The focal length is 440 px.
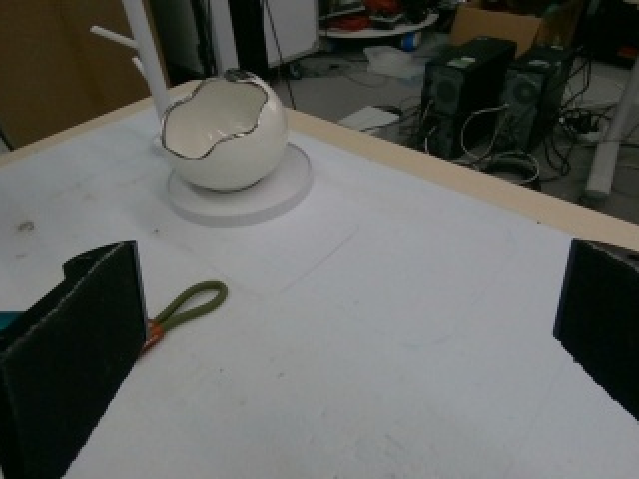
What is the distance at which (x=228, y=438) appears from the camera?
27.4 cm

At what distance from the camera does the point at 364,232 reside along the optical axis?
1.391 ft

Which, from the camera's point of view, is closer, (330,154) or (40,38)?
(330,154)

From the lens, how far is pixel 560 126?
1.832m

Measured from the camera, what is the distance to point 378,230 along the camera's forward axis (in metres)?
0.425

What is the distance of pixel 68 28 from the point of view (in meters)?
1.700

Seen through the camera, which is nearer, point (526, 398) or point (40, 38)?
point (526, 398)

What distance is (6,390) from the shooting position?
5.0 cm

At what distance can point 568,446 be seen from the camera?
261 mm

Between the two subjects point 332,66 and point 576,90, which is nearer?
point 576,90

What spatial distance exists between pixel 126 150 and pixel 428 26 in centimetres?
279.5

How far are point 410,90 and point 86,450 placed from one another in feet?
7.704

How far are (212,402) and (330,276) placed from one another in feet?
0.471

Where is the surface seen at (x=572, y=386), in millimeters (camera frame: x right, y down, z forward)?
(166, 97, 290)

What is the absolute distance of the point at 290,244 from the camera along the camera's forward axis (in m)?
0.416

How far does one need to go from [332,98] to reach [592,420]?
2231 millimetres

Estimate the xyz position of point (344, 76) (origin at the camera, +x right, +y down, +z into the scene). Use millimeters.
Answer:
(144, -957, 2555)
